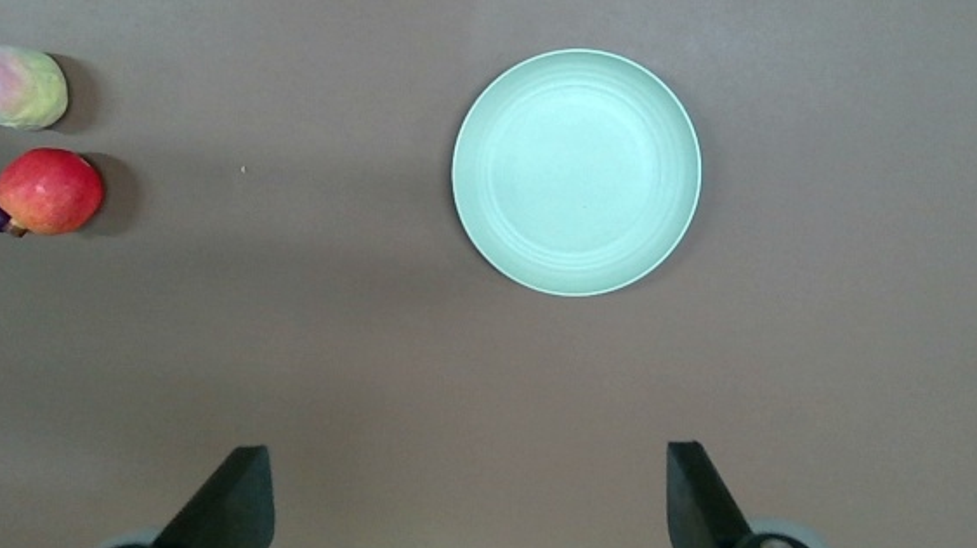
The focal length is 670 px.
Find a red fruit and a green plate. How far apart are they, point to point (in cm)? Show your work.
Red fruit: at (49, 189), depth ~ 58.2 cm
Green plate: at (577, 165), depth ~ 62.0 cm
Offset in the image plane ~ 46.5 cm
Depth offset = 62.0 - 58.2 = 3.8 cm
Distance = sqrt(offset in the image plane**2 + depth offset**2) = sqrt(46.5**2 + 3.8**2) = 46.7 cm
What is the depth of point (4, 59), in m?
0.573
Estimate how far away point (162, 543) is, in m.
0.115
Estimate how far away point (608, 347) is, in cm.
65.6
